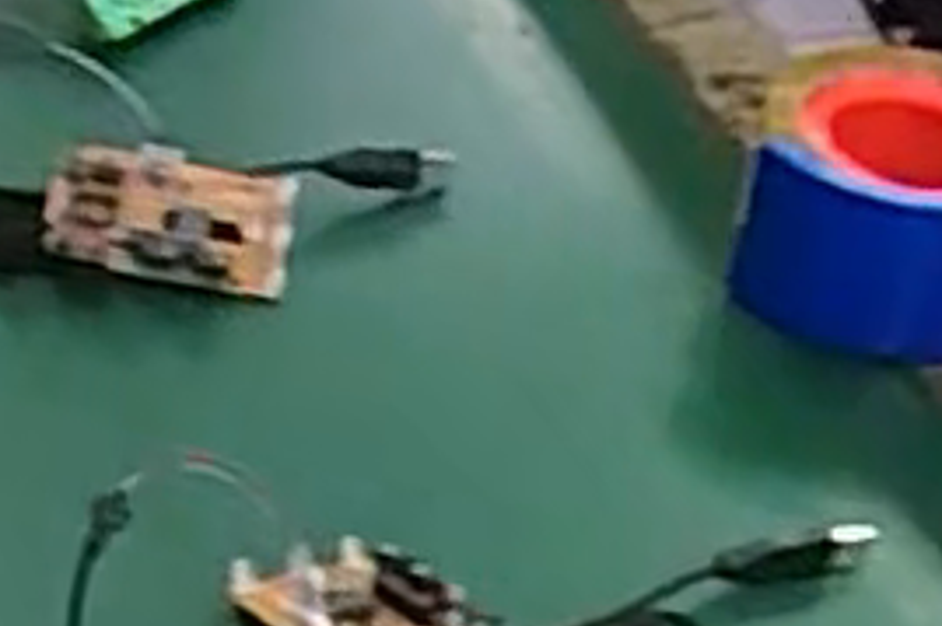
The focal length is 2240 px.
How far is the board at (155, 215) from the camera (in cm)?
73.1
